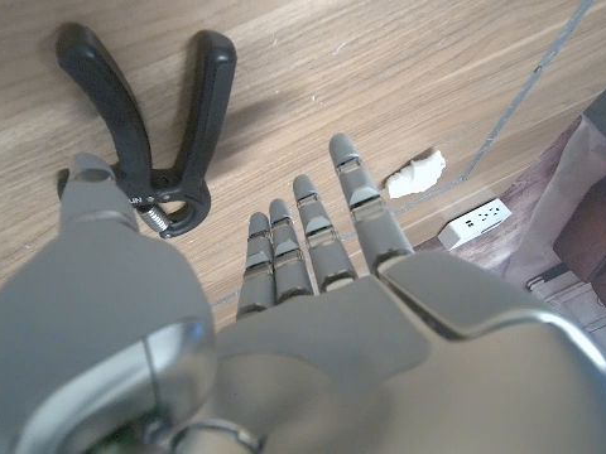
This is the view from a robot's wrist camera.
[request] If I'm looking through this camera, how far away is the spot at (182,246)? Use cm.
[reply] Maybe 29 cm.
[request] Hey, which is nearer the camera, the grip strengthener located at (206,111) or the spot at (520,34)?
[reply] the grip strengthener located at (206,111)
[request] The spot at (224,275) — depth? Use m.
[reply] Depth: 0.38 m.
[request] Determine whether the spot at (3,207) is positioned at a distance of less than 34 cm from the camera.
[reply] Yes.
